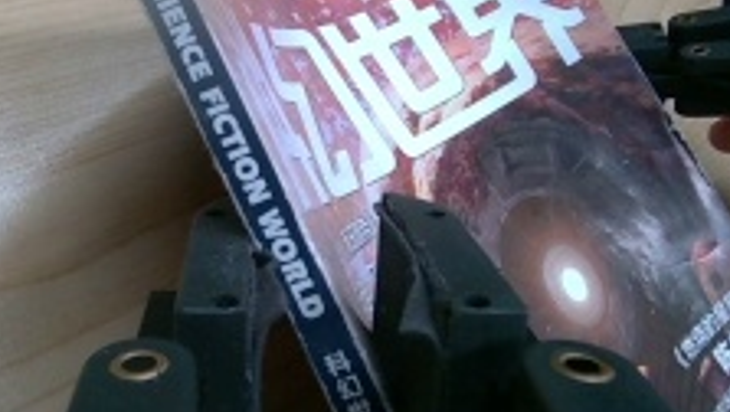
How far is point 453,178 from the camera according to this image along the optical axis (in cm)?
18.4

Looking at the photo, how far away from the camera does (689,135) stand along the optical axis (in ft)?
1.05

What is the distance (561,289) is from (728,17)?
111 millimetres

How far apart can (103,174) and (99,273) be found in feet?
0.07

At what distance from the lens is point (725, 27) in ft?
0.78

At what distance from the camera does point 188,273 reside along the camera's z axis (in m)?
0.08

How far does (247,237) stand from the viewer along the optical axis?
3.59 inches

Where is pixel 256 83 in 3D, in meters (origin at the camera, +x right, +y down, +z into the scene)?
(-0.015, -0.017, 0.099)

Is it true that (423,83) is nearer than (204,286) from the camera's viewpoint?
No

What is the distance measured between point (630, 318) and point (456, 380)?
127mm

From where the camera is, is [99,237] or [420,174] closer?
[99,237]

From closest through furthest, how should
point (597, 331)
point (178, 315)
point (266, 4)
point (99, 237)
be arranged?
1. point (178, 315)
2. point (99, 237)
3. point (266, 4)
4. point (597, 331)

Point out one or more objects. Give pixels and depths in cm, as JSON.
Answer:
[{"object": "magazine", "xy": [538, 148], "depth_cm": 19.9}]

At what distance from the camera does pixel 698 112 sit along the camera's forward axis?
0.23 m

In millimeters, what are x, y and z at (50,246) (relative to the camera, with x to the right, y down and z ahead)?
(-59, 8, 125)

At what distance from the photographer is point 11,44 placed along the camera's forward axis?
0.14 metres

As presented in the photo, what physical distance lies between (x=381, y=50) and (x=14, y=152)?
3.75 inches

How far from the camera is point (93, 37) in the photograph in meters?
0.15
